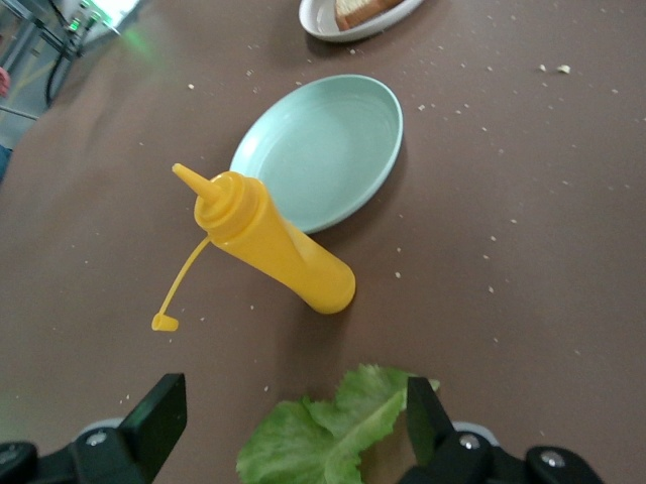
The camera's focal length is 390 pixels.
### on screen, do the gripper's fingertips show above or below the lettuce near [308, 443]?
In the photo, the gripper's fingertips are above the lettuce near [308, 443].

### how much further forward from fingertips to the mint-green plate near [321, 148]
About 27.2 centimetres along the axis.

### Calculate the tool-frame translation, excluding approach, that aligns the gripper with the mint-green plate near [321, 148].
Shift 0.9 centimetres right and 13.1 centimetres up.

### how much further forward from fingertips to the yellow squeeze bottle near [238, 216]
About 5.1 centimetres along the axis.

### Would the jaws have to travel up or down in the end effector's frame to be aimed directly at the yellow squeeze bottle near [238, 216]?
It's up.

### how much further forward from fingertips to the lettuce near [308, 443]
About 10.0 centimetres along the axis.

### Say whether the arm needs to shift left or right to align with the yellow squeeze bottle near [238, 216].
Left, as far as I can tell.

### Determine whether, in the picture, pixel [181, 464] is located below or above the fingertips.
In the picture, pixel [181, 464] is below the fingertips.

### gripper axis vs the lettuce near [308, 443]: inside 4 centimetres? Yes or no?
No

